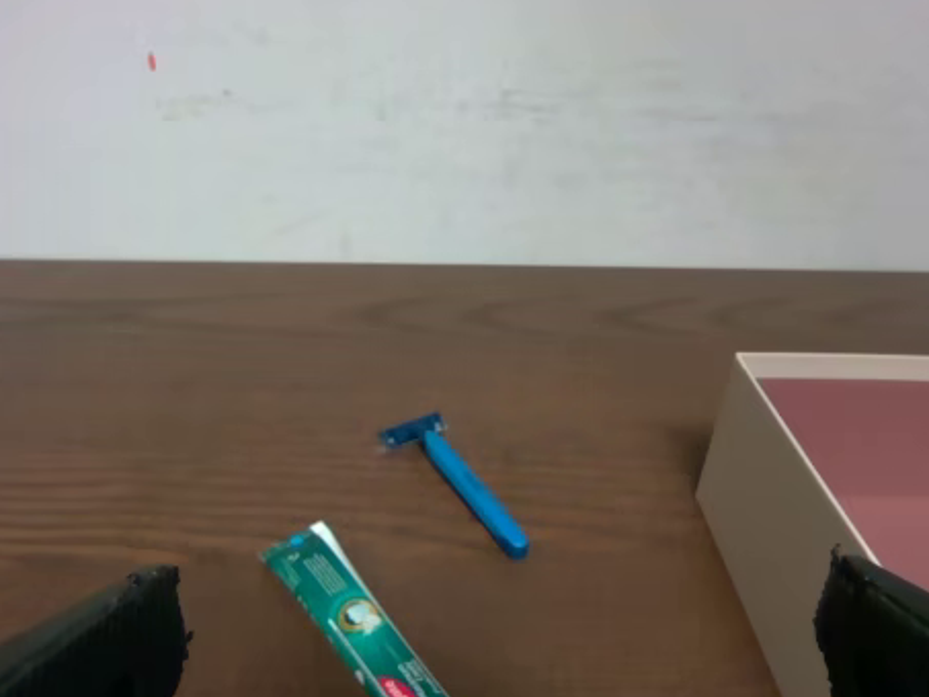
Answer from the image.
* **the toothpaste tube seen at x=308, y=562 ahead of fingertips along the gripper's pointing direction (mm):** 157
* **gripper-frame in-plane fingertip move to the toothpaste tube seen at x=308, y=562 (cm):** 8.0 to the left, 14.1 down
